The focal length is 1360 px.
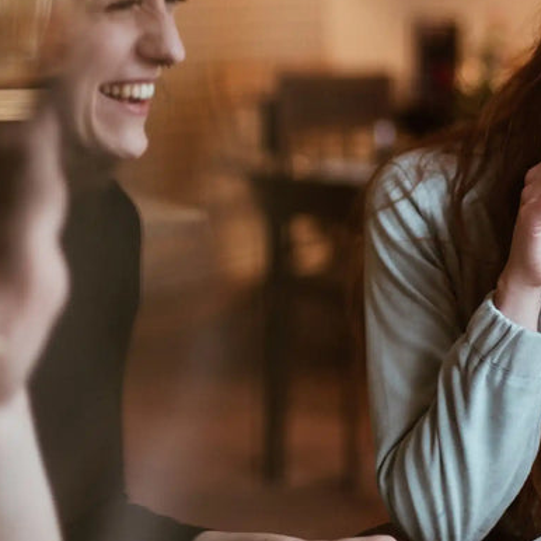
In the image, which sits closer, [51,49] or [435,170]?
[51,49]

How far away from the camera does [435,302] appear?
1335 mm

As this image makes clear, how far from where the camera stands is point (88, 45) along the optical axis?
90 cm

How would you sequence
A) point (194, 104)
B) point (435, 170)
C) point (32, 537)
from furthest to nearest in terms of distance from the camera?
point (435, 170) → point (194, 104) → point (32, 537)

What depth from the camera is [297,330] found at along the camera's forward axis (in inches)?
168

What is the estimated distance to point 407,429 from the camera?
131 centimetres

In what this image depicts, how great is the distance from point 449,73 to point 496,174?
3703mm

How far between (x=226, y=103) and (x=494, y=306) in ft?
1.12

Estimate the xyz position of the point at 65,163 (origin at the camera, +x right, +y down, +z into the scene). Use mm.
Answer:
(-128, -67, 858)

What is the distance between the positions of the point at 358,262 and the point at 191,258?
34cm

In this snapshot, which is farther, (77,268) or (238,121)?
(238,121)

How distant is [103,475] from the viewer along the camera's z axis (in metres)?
1.00

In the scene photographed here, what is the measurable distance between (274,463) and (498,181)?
214 centimetres

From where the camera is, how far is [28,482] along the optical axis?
85 centimetres

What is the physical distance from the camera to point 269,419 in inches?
135

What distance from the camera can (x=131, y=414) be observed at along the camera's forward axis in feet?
3.54

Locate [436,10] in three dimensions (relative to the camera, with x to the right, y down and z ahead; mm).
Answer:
(718, -1125, 5842)

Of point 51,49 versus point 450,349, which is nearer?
point 51,49

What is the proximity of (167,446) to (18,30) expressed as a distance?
0.47 metres

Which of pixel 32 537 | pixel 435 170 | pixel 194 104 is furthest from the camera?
pixel 435 170

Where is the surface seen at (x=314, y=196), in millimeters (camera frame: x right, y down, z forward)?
(110, -184, 3410)

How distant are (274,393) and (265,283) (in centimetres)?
34

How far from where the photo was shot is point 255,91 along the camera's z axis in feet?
5.75
